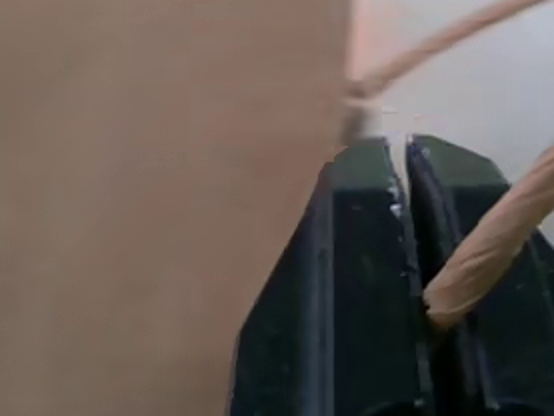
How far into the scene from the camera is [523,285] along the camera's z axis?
2.51 inches

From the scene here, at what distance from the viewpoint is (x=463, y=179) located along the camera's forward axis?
73mm

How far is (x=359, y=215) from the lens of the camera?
71mm

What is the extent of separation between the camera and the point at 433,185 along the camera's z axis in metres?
0.073

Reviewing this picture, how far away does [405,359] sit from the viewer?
0.059 m

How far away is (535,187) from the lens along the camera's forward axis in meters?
0.066

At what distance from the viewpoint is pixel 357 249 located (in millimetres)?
68
